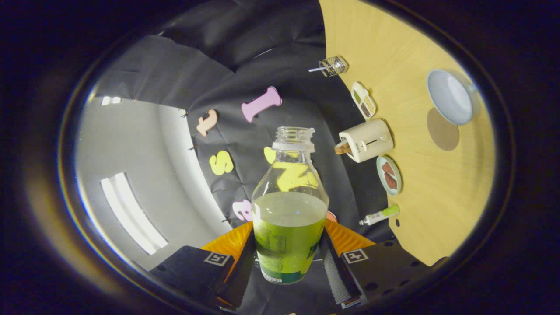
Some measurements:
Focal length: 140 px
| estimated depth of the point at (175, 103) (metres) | 0.884 |
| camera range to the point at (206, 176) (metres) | 1.097 |
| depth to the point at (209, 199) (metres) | 1.153 |
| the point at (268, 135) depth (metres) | 0.843 |
